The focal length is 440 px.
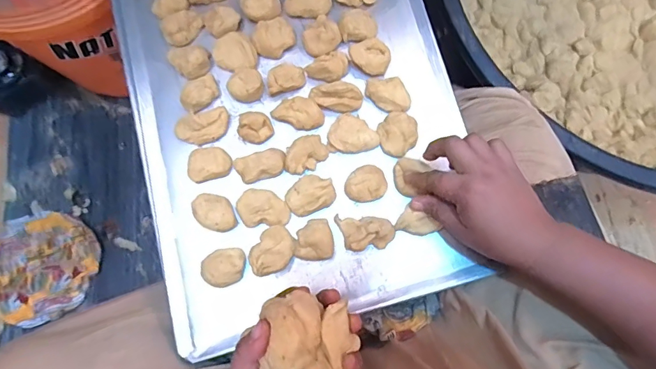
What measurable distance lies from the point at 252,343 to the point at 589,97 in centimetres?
74.0

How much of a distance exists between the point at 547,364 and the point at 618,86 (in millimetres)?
638

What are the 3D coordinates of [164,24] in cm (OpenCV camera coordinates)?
(-16.9, -16.7, 45.8)

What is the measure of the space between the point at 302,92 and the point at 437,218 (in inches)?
7.63

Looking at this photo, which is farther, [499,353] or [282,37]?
[282,37]

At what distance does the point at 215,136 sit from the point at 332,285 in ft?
0.620

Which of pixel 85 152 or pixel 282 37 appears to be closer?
pixel 282 37

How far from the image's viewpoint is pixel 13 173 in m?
0.822

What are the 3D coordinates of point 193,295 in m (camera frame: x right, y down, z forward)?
(-0.130, 0.108, 0.441)

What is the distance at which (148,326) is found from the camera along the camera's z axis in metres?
0.452

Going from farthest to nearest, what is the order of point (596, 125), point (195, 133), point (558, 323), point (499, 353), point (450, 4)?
point (596, 125) > point (450, 4) > point (195, 133) > point (558, 323) > point (499, 353)

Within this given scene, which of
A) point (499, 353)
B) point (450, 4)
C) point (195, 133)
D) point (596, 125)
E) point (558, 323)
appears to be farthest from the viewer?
point (596, 125)

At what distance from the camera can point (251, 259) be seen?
0.428 meters

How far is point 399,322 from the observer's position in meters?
0.474

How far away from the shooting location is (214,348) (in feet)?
1.413

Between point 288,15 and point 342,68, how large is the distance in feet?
0.299

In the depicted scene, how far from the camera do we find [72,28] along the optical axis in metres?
0.594

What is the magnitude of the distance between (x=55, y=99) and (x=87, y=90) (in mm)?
59

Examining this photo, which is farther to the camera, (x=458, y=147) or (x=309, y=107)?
(x=309, y=107)

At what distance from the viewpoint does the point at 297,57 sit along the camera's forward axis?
471 mm

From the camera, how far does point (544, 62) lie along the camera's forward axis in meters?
0.781

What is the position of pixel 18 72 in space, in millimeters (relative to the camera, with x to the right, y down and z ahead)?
(-540, -198, 793)

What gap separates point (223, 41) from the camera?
459 millimetres
